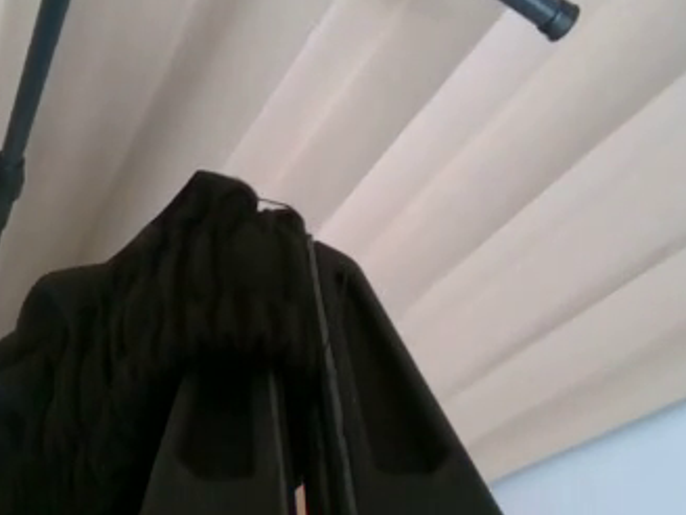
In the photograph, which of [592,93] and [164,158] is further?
[164,158]

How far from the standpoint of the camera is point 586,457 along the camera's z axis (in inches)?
47.91

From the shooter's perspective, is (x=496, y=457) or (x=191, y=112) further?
(x=496, y=457)

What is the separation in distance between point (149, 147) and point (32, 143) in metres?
0.155

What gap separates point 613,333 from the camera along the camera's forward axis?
1.012 m

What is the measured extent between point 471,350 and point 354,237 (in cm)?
29.2

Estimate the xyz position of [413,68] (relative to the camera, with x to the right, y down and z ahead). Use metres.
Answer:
(0.070, -0.199, 0.753)

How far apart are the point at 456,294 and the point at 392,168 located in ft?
0.799

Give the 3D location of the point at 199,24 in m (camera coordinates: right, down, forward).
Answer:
(-0.163, -0.264, 0.770)

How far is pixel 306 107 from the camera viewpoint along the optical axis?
811 millimetres

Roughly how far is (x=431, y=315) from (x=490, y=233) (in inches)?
7.36

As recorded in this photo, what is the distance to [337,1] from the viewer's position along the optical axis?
70.8cm

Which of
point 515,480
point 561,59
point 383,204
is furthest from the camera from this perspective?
point 515,480

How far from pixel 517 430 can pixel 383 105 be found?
27.63 inches

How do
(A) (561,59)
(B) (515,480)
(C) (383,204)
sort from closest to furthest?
1. (A) (561,59)
2. (C) (383,204)
3. (B) (515,480)

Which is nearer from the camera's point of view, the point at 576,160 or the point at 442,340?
the point at 576,160

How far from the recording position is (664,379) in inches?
41.90

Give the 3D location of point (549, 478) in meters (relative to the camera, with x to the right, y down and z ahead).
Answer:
(0.362, 0.396, 1.266)

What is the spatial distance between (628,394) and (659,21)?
2.022ft

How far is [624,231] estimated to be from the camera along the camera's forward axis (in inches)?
34.49

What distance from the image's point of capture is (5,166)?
22.50 inches

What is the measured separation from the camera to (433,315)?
1.043 meters

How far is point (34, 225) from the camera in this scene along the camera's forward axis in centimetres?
99.6
